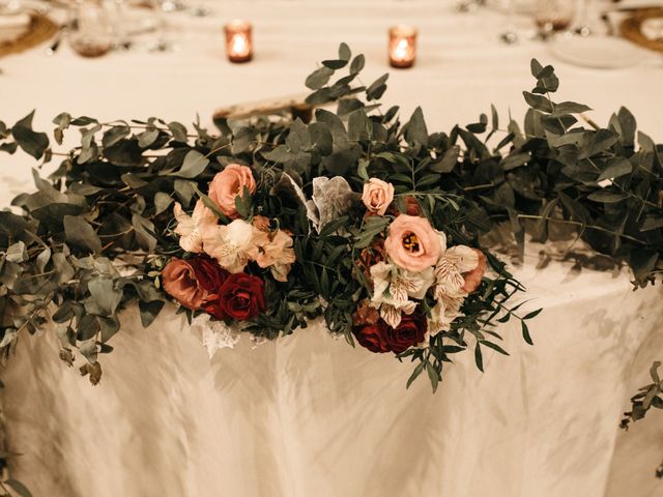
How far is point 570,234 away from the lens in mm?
971

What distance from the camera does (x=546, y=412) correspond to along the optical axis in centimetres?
96

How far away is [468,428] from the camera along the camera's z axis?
0.97 metres

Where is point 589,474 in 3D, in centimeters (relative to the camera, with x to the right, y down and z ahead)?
(39, 34, 103)

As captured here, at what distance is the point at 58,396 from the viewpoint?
1003mm

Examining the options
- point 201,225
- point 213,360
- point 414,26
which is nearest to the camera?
point 201,225

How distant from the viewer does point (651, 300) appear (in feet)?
3.01

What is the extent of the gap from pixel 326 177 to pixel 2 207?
51cm

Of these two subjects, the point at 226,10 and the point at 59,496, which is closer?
the point at 59,496

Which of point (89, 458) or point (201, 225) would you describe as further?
point (89, 458)

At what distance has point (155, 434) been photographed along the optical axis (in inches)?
40.2

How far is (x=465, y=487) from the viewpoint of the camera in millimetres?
1028

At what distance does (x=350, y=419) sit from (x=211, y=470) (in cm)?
23

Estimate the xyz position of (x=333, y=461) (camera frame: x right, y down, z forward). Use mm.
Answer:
(2, 304, 984)

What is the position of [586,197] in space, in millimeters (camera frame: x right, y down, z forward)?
(329, -66, 888)

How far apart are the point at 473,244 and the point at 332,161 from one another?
20 centimetres

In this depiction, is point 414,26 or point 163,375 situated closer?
point 163,375

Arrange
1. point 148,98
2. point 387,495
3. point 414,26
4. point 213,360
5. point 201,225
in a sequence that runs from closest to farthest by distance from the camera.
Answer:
point 201,225
point 213,360
point 387,495
point 148,98
point 414,26

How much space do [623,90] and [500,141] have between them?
0.40 m

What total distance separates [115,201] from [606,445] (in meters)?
0.78

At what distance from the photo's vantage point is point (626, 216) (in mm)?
866

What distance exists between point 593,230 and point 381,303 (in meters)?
0.35
